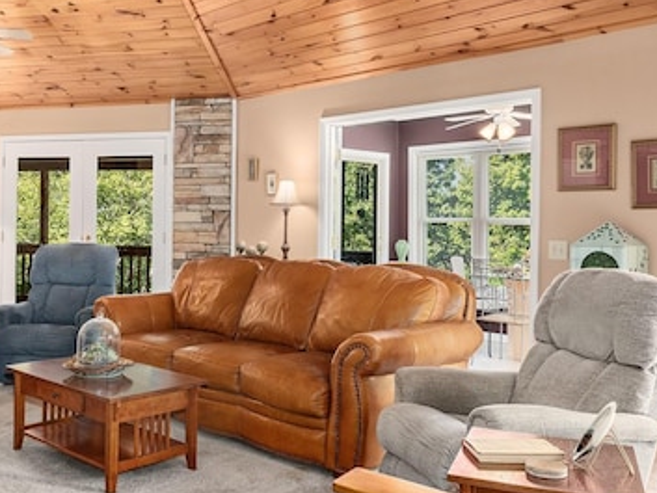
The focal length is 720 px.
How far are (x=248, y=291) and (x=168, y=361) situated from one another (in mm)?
795

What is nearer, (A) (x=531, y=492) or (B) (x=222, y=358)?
(A) (x=531, y=492)

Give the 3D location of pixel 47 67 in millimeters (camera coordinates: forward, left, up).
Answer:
(6254, 2540, 1617)

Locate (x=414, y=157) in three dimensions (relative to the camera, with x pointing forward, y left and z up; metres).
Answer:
(8.22, -0.94, 1.01)

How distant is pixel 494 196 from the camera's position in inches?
304

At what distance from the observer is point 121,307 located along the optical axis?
4.54 m

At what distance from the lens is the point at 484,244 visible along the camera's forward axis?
776 centimetres

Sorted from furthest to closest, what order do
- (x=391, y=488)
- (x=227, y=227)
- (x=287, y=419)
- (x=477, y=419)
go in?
(x=227, y=227)
(x=287, y=419)
(x=477, y=419)
(x=391, y=488)

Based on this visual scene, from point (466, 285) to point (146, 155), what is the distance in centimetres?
384

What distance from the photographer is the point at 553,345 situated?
302 centimetres

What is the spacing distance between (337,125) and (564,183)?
6.40 feet

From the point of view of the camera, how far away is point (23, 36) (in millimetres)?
4237

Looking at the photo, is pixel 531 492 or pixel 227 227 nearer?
pixel 531 492

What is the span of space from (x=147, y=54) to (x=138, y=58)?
0.12 metres

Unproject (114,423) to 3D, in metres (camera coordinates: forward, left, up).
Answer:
(3.03, 0.91, -0.75)

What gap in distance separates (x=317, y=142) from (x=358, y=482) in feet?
14.8

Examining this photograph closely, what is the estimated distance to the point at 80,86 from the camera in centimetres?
653

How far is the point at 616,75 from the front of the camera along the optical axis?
4461mm

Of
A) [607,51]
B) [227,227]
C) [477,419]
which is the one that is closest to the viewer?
[477,419]

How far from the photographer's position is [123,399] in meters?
3.05

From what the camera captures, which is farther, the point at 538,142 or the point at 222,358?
the point at 538,142

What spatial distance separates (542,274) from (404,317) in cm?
146

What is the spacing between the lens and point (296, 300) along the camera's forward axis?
424 centimetres
